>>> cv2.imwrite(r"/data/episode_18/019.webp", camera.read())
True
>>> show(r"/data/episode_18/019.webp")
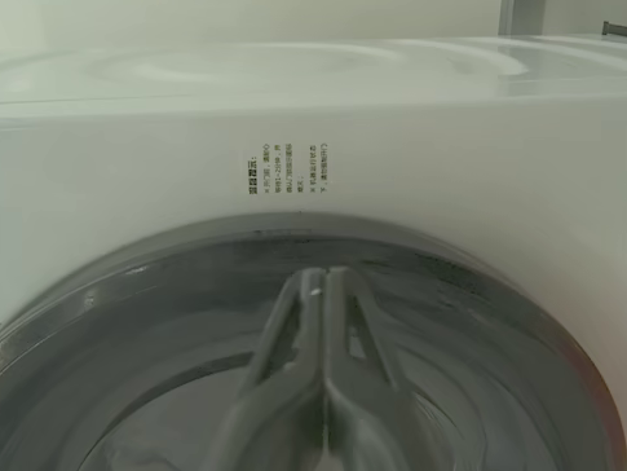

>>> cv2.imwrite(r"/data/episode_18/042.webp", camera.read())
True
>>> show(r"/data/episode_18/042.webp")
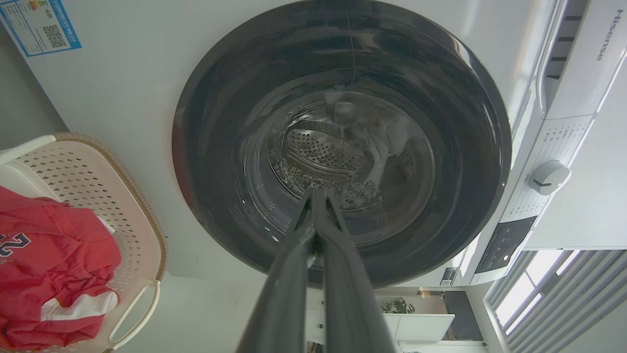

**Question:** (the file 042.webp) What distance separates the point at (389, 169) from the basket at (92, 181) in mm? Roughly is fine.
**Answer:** 472 millimeters.

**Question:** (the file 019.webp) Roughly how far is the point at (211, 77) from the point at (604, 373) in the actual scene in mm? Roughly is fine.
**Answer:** 357 millimeters.

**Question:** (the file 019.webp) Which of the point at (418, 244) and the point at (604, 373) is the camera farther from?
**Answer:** The point at (604, 373).

